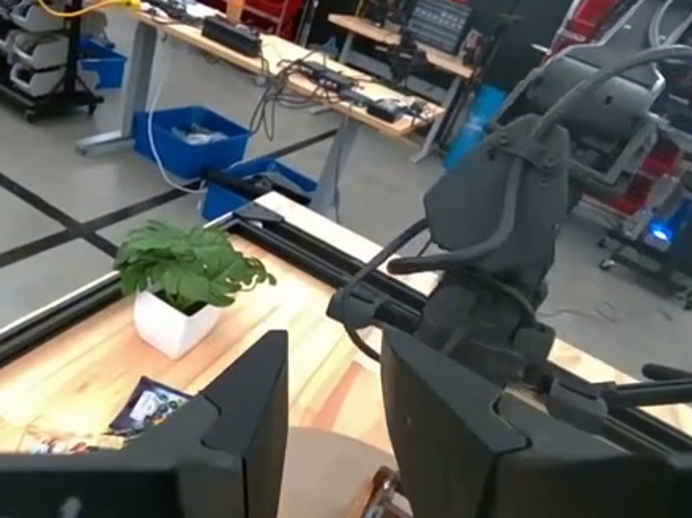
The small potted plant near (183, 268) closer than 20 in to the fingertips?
Yes

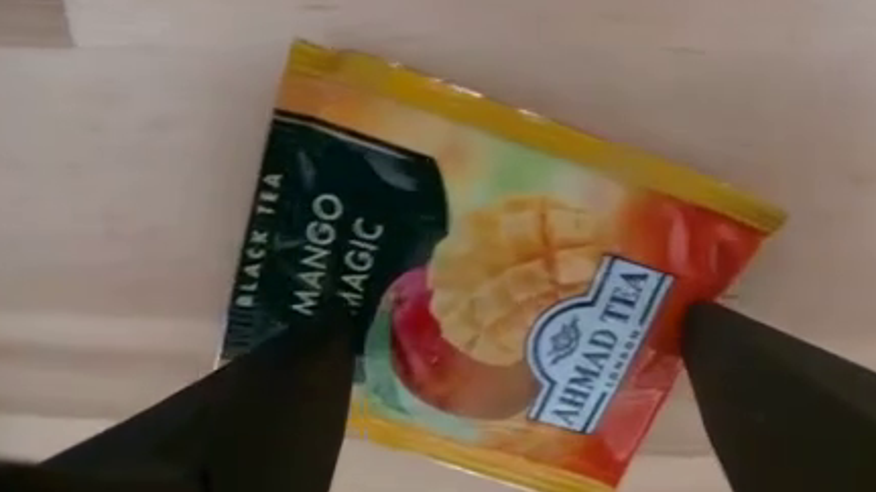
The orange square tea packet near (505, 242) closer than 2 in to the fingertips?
Yes

